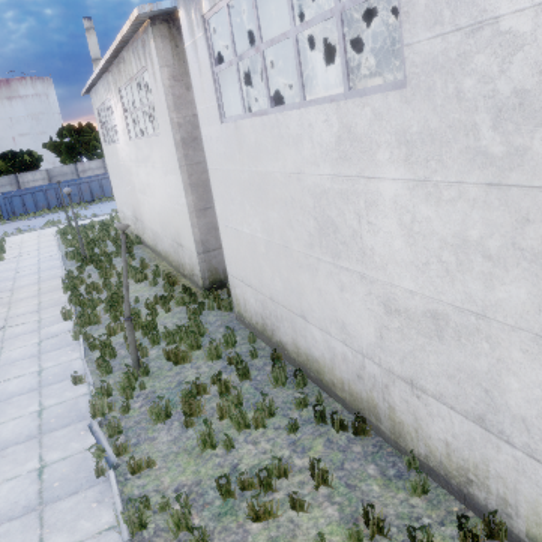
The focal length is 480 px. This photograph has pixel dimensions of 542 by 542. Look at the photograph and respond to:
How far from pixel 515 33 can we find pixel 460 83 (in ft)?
2.10

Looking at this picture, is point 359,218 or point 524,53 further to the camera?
point 359,218

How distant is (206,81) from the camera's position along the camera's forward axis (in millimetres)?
9881

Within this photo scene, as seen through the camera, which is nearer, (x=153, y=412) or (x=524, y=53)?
(x=524, y=53)

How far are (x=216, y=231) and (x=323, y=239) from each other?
765 centimetres

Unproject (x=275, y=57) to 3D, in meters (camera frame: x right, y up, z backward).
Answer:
(0.09, 5.14, -11.26)

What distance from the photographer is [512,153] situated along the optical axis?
4078mm

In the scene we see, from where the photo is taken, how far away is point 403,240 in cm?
567

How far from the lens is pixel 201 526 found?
232 inches

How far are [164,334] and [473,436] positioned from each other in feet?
26.0

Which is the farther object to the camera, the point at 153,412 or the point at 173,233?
the point at 173,233

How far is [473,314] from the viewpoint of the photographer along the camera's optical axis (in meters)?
5.02

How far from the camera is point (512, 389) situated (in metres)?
4.85

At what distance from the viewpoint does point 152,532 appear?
20.7ft

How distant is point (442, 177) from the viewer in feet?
15.9

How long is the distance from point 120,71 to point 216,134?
9639 mm

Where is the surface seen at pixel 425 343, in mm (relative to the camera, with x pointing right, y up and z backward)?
(1815, -832, -5836)

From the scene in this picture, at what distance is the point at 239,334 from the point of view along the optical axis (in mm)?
11667

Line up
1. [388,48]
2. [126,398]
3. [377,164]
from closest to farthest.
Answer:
[377,164] → [126,398] → [388,48]

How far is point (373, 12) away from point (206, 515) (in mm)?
11908

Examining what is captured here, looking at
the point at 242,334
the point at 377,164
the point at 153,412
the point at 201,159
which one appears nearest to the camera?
the point at 377,164

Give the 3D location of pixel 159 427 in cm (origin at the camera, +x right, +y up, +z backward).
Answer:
(-197, -270, -850)

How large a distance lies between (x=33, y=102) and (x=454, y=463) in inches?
3234
